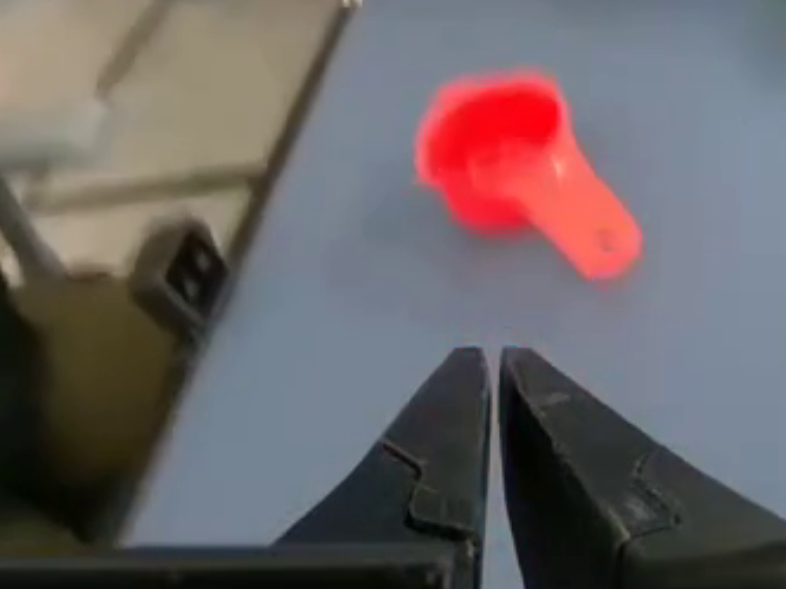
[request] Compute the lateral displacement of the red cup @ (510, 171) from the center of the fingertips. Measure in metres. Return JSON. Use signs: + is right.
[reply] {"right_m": 0.025}
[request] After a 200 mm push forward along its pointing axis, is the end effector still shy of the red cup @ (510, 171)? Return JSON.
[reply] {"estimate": true}
